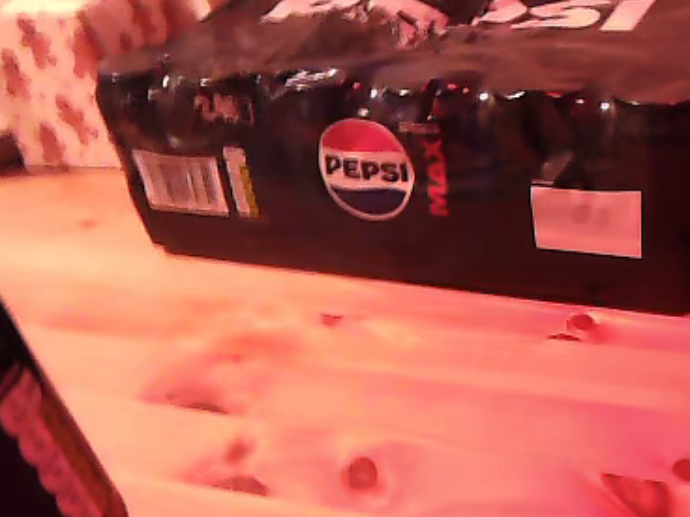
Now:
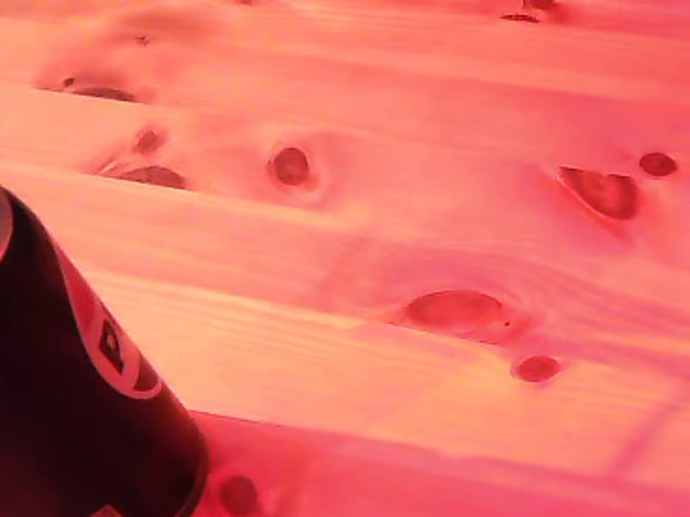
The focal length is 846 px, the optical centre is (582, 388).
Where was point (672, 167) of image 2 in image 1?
out of view
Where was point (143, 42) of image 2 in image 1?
[238, 360]
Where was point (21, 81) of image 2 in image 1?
[129, 395]
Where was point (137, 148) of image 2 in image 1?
[227, 458]
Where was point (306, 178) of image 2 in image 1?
[375, 486]
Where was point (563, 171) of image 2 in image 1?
[604, 477]
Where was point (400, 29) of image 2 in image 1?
[460, 347]
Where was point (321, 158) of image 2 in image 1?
[389, 467]
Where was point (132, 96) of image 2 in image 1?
[225, 409]
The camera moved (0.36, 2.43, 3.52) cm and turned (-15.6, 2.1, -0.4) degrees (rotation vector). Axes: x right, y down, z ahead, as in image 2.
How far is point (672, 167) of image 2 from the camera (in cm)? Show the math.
Same point in image 1: out of view, so can't triangulate
Estimated depth ≈ 34.4 cm
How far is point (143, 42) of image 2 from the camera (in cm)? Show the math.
Same point in image 1: (238, 360)
Lens distortion: small
Corrected for the turn = (238, 360) rotated by (15.6, -2.1, 0.4) degrees = (184, 116)
Parallax in y = 116 - 42 = 74 px
Pixels from centre = 116 - 388 = -272 px
Depth = (focal length · move down - pixels from centre · move ahead) / parallax = (846 · 2.43 - (-272) · 3.52) / 74 = (2055.78 - (-957.44)) / 74 = 3013.22 / 74 = 40.7 cm
